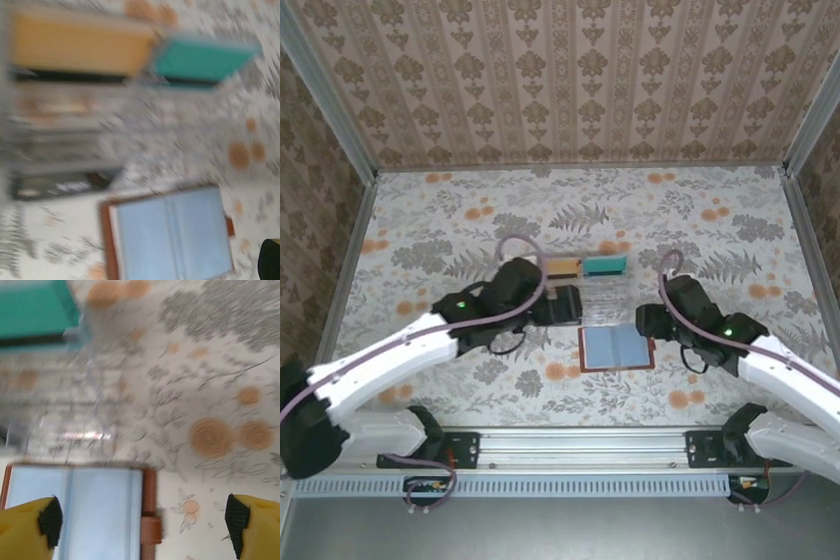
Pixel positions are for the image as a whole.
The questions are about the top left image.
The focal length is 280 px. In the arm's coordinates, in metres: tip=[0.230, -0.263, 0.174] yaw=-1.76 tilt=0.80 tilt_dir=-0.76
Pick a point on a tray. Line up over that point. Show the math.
Tray: at (57, 140)
Going straight down, the gripper lands at: (27, 226)
Gap right in the image ≈ 0.023 m
Gap up in the image ≈ 0.078 m
Image right, in the arm's axes = (cos(yaw), sin(yaw)) = (cos(-1.76), sin(-1.76)) = (-0.188, -0.982)
Image up, in the arm's axes = (-sin(yaw), cos(yaw)) = (0.982, -0.188)
Move = gap right · image right + gap up · image up = 0.023 · (-0.188, -0.982) + 0.078 · (0.982, -0.188) = (0.072, -0.037) m
Target = tip + move = (0.230, -0.263) + (0.072, -0.037) = (0.302, -0.300) m
Distance to move = √(0.072² + (-0.037)²) = 0.081 m
Lined up already (within 0.02 m)? 0.081 ≥ 0.02, so no
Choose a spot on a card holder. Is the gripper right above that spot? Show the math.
Card holder: at (168, 244)
Going straight down, the gripper lands at: (27, 226)
Gap right in the image ≈ 0.135 m
Gap up in the image ≈ -0.022 m
Image right, in the arm's axes = (cos(yaw), sin(yaw)) = (cos(-1.76), sin(-1.76)) = (-0.188, -0.982)
Image up, in the arm's axes = (-sin(yaw), cos(yaw)) = (0.982, -0.188)
Move = gap right · image right + gap up · image up = 0.135 · (-0.188, -0.982) + (-0.022) · (0.982, -0.188) = (-0.047, -0.128) m
Target = tip + move = (0.230, -0.263) + (-0.047, -0.128) = (0.183, -0.391) m
Distance to move = √((-0.047)² + (-0.128)²) = 0.136 m
Lined up (within 0.02 m)? 0.136 ≥ 0.02, so no
